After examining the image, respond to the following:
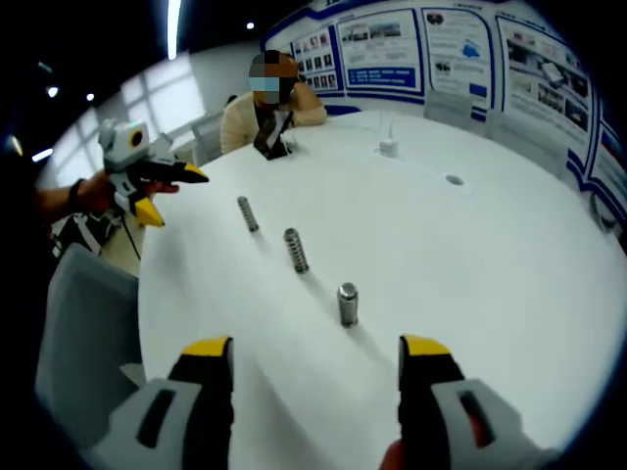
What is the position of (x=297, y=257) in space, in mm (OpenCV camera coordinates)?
(-20, 15, 214)

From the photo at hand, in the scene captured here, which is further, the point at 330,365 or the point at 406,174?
the point at 406,174

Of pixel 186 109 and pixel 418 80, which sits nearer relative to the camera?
pixel 418 80

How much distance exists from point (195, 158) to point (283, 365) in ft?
6.58

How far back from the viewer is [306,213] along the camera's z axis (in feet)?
1.03

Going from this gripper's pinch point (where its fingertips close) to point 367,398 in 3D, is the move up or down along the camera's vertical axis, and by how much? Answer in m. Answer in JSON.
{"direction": "down", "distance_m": 0.063}

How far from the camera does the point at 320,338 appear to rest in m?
0.17

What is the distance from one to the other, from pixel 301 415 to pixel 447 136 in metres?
0.82

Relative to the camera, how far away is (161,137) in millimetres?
2764

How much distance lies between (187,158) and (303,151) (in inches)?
92.88

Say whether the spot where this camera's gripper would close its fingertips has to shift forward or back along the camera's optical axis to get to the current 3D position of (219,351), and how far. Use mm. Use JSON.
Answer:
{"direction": "back", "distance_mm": 49}

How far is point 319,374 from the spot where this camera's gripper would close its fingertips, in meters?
0.06

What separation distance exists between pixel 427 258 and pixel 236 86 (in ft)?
15.36

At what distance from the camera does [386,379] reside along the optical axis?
5.35 inches

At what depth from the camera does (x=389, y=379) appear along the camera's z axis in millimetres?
135

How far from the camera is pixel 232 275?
0.800ft

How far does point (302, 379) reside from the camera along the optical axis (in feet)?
0.48

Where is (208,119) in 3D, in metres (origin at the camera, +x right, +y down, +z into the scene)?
(-0.697, -0.791, 1.017)

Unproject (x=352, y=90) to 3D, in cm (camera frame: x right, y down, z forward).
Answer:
(47.4, -203.9, 217.7)

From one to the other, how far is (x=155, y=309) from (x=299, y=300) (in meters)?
0.21

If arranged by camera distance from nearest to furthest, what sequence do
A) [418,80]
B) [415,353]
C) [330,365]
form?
[415,353] → [330,365] → [418,80]

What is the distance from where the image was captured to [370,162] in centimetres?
41.9

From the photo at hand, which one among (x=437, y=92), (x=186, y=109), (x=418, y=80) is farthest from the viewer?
(x=186, y=109)

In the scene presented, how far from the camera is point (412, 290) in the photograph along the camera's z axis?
7.59 inches

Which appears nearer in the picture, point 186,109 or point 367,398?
point 367,398

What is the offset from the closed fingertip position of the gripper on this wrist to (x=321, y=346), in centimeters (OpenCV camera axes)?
(0.1, 3.1, 4.3)

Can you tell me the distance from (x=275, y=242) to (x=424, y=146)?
0.49 meters
